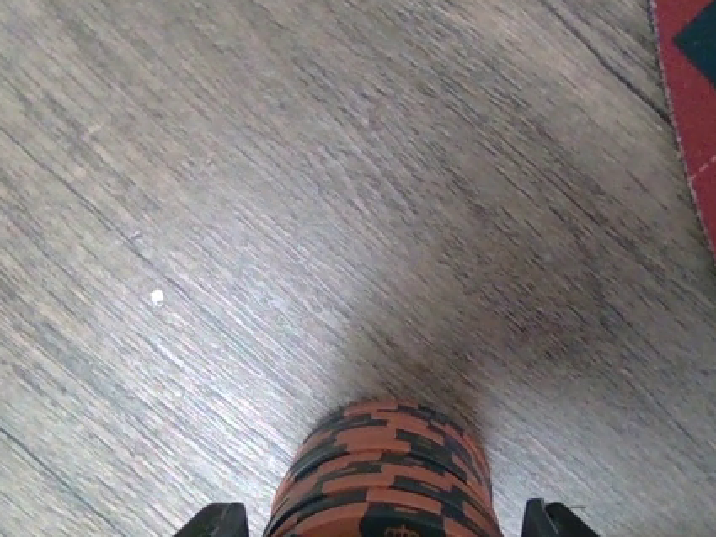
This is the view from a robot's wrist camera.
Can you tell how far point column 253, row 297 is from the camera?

The camera is 13.2 cm from point column 253, row 297.

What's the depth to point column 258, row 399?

Looks like 13.4 cm.

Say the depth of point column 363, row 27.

Maybe 12.2 cm.

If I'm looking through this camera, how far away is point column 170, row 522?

That's 14.1 cm.

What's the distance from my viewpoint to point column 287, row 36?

I'd estimate 12.4 cm.

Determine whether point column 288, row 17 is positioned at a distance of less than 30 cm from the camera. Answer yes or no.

Yes

